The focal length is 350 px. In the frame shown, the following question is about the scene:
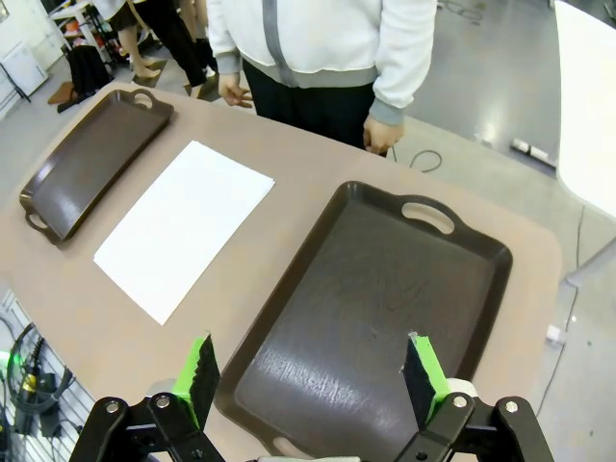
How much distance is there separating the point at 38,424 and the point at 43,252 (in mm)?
405

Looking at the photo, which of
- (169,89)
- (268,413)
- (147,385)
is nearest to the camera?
(268,413)

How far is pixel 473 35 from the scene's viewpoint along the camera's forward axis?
2.268 meters

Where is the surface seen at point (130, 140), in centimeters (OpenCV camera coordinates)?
(-39.9, -22.0, 68.4)

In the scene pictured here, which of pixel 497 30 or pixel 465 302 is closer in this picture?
pixel 465 302

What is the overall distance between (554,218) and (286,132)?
61.70 inches

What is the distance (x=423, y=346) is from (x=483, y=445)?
48 millimetres

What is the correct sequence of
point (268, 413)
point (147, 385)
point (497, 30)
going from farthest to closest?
point (497, 30), point (147, 385), point (268, 413)

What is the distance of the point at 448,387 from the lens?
0.105 meters

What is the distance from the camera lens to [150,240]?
56.0cm

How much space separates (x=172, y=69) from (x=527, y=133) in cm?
249.0

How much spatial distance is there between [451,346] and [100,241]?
0.618m

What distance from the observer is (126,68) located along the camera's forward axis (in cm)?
233.8

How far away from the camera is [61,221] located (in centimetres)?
60.5

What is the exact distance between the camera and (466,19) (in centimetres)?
240.1

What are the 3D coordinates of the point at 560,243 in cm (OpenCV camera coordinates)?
(125.8, 2.0, 142.2)

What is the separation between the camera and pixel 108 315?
504 millimetres

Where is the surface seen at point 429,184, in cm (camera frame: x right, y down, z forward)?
(20.0, -9.1, 55.1)

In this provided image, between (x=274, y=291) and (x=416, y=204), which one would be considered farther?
(x=416, y=204)

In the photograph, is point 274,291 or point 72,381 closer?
point 274,291

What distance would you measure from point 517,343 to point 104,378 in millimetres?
628

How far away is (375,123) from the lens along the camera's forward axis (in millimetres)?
673

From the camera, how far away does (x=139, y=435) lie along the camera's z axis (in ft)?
0.296
